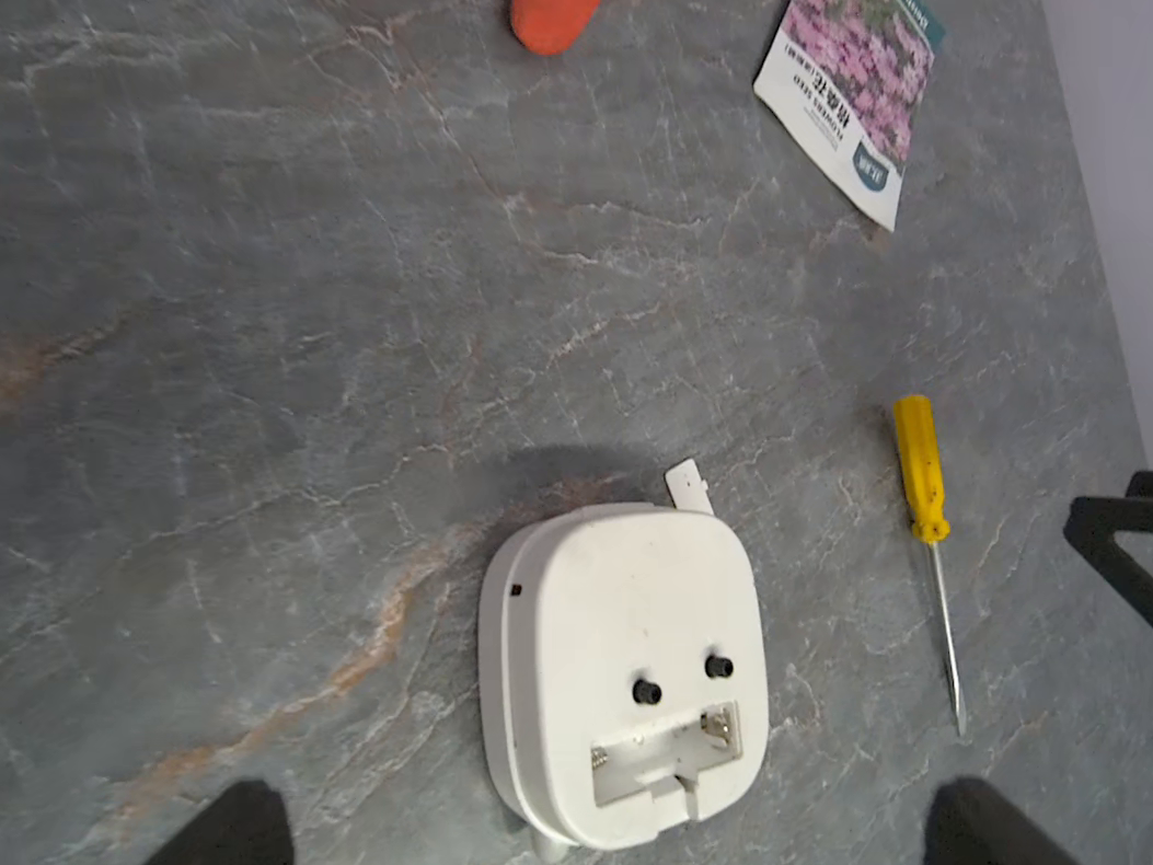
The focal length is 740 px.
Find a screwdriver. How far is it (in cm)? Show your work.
Pixel: (911, 412)
Edge pixels: (910, 397), (962, 739)
Apparent size = sqrt((962 - 910)**2 + (739 - 397)**2) = 346 px
Physical size ~ 16.2 cm
Depth = focal length * physical size / apparent size = 740 * 16.2 / 346 = 34.6 cm
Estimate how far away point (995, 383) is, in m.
0.454
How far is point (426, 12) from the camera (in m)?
0.266
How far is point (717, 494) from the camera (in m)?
0.304
